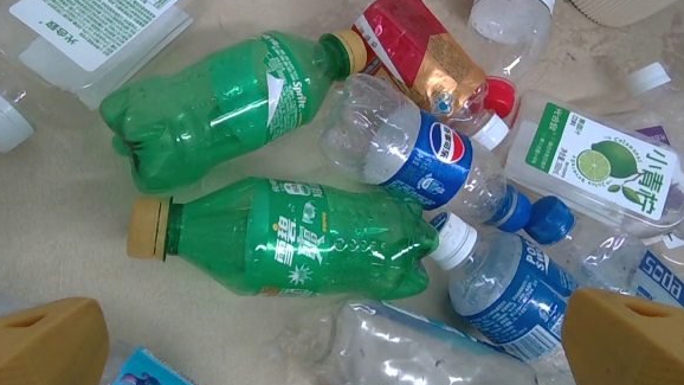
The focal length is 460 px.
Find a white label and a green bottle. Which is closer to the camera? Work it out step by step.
White label: at (95, 5), depth ≈ 24.9 cm
Green bottle: at (296, 239), depth ≈ 22.1 cm
Depths: 22.1 < 24.9
Answer: green bottle
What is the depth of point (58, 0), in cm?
24.2
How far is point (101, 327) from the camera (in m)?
0.094
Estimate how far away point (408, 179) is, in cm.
27.2
